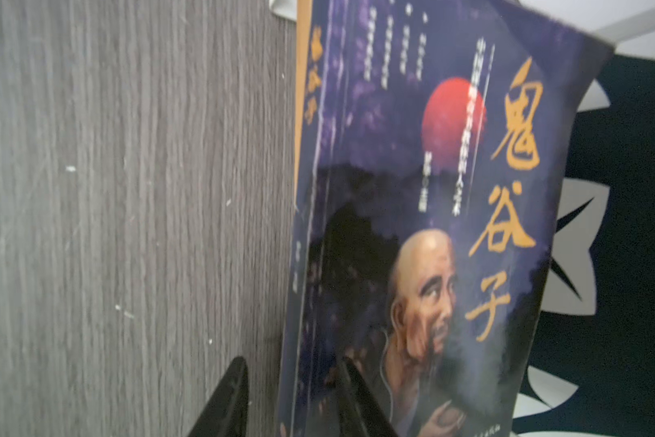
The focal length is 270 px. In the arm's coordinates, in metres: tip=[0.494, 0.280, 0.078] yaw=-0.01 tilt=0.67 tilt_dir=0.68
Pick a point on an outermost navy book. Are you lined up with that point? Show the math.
Outermost navy book: at (447, 84)
Spot straight below the gripper: (293, 371)
Error right in the picture: about 0.063 m
Error up in the picture: about 0.098 m
Picture right, in the arm's axes = (cos(yaw), sin(yaw)) = (cos(-0.01), sin(-0.01)) = (1.000, -0.010)
Picture up, in the arm's axes = (-sin(yaw), cos(yaw)) = (0.010, 1.000)
Move = error right * picture right + error up * picture up = 0.063 * (1.000, -0.010) + 0.098 * (0.010, 1.000) = (0.064, 0.097) m
New position = tip + move = (0.494, 0.280) + (0.064, 0.097) = (0.558, 0.377) m
Distance to move = sqrt(0.064^2 + 0.097^2) = 0.116 m
Lined up (within 0.02 m)? 0.116 >= 0.02, so no
